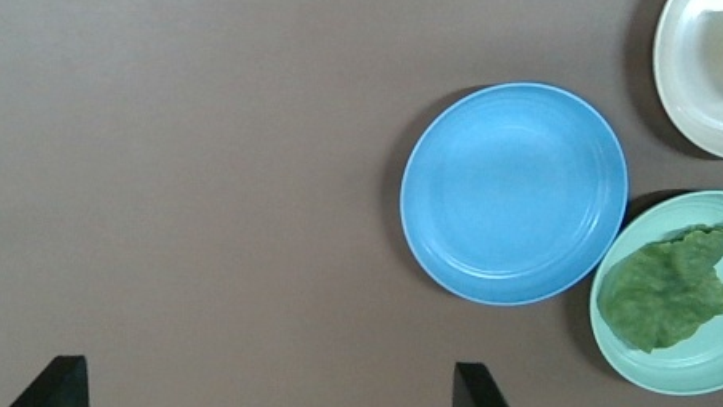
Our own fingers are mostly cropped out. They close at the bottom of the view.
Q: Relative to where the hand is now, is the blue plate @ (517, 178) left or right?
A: right
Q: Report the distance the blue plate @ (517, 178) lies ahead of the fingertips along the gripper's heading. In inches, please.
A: 15
